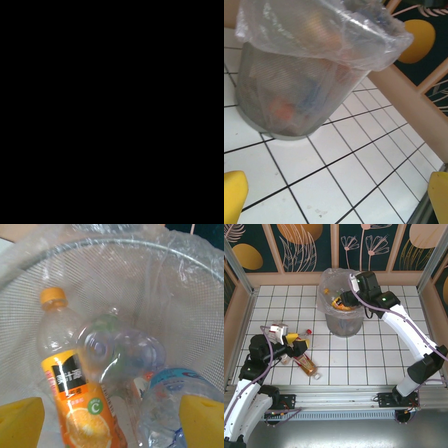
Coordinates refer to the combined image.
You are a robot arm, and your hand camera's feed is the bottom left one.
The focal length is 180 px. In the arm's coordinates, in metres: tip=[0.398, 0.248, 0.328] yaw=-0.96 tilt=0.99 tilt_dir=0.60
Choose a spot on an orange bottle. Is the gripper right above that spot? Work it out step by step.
Orange bottle: at (74, 396)
Going straight down, the gripper lands at: (109, 423)
Error right in the image ≈ -0.034 m
Error up in the image ≈ 0.023 m
Image right, in the arm's axes = (cos(yaw), sin(yaw)) = (cos(-0.96), sin(-0.96)) = (0.574, -0.819)
Image up, in the arm's axes = (-sin(yaw), cos(yaw)) = (0.819, 0.574)
Move = error right × image right + error up × image up = -0.034 × (0.574, -0.819) + 0.023 × (0.819, 0.574) = (-0.001, 0.041) m
Target = tip + move = (0.398, 0.248) + (-0.001, 0.041) = (0.397, 0.289) m
Distance to move = √((-0.001)² + 0.041²) = 0.041 m
Lined up (within 0.02 m)? 0.041 ≥ 0.02, so no
